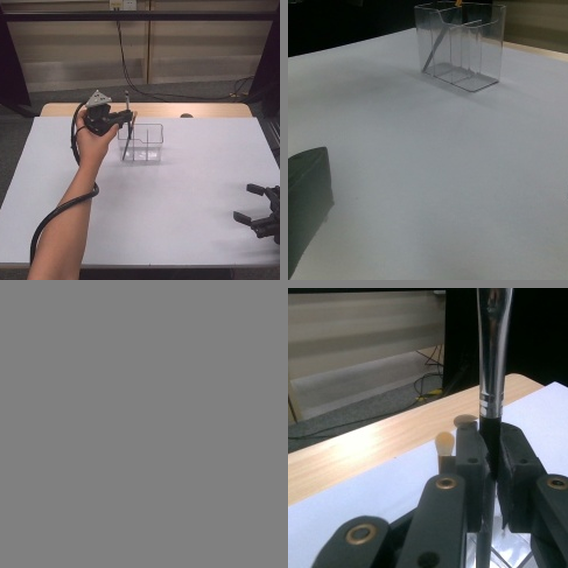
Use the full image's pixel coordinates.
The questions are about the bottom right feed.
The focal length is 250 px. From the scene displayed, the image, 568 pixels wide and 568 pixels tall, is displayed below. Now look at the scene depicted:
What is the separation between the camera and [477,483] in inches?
3.05

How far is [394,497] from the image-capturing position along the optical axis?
11.02 inches

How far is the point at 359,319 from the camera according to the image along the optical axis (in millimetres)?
1393

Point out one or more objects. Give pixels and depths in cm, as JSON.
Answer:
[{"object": "silver metal ferrule", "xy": [492, 376], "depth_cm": 7.9}]

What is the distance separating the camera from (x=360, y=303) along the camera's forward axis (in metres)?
1.353

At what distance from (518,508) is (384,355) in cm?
162.1

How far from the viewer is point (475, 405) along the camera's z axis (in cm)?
47.0

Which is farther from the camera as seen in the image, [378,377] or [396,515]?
[378,377]

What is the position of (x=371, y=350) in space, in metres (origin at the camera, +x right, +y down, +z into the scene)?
(-0.324, -0.453, 1.534)

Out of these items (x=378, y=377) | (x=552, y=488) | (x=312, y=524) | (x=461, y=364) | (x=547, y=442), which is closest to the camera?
(x=552, y=488)

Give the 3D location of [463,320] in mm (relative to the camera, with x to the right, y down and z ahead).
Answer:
(186, -560, 1296)

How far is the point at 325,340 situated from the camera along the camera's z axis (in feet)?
4.433

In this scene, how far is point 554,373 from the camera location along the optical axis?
1.123 metres

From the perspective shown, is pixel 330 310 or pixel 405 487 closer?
pixel 405 487

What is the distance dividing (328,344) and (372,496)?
1273 millimetres

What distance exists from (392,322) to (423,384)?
1.805ft

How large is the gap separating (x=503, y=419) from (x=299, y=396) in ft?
4.743

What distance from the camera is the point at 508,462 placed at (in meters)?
0.078
